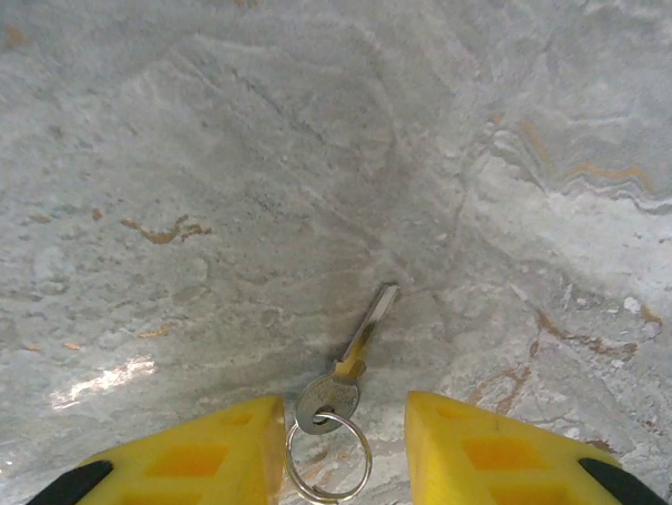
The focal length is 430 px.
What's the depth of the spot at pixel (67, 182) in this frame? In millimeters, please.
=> 78
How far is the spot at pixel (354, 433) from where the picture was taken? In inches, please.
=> 4.2
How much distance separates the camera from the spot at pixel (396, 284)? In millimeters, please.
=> 97
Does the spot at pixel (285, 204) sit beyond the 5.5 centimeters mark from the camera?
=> yes
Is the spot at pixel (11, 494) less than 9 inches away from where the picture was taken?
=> yes
